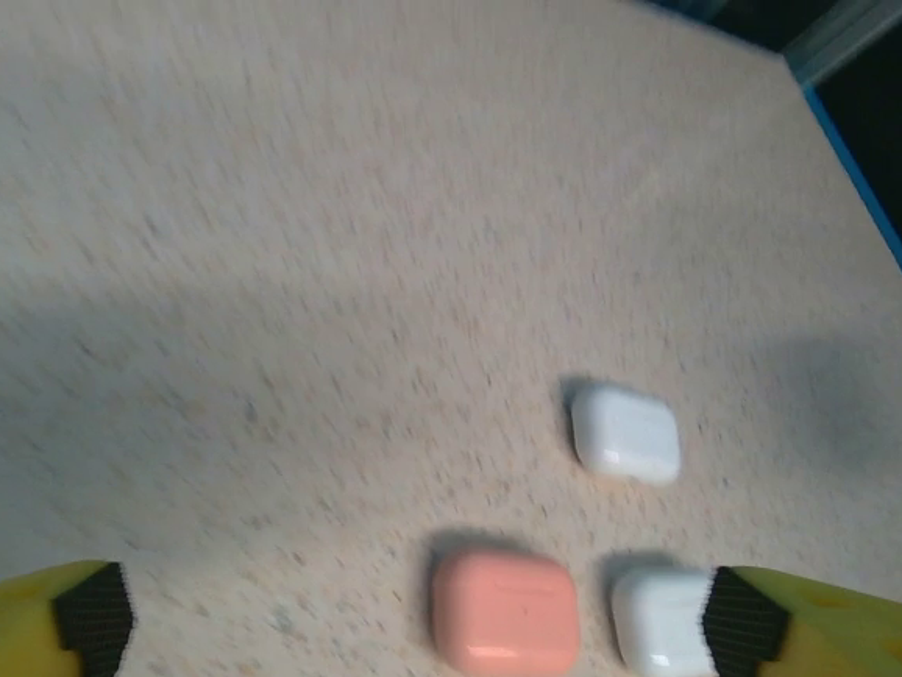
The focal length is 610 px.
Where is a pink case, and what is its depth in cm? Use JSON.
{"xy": [503, 604], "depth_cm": 21.4}
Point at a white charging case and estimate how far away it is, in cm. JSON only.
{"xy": [659, 604], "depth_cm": 24.8}
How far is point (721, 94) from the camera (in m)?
0.542
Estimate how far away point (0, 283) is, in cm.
19.9
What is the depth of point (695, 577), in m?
0.266
